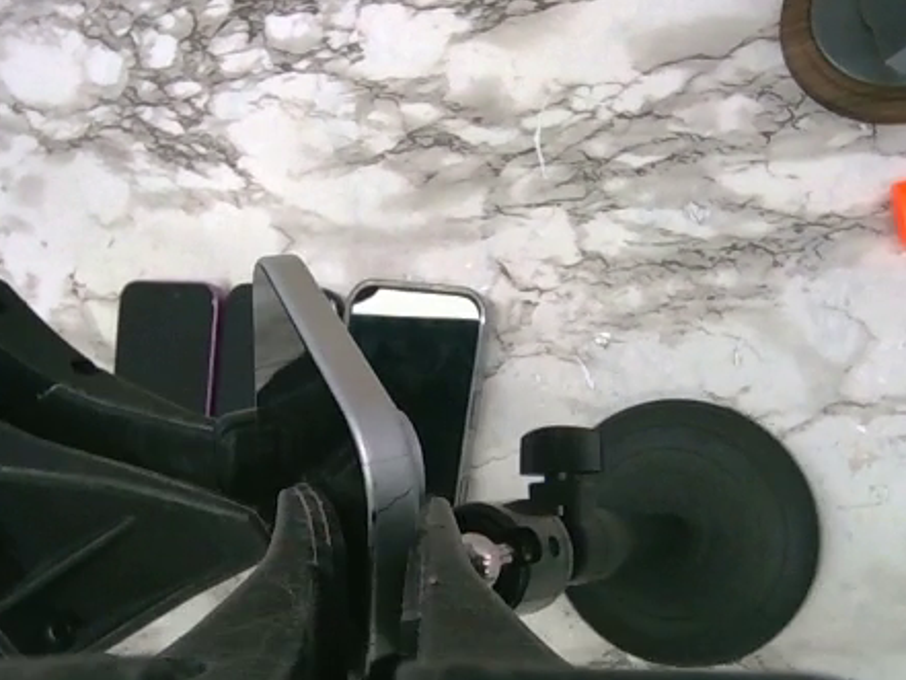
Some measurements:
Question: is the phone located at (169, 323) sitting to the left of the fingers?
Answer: Yes.

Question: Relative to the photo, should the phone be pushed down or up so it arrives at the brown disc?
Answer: up

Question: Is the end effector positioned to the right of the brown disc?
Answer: No.

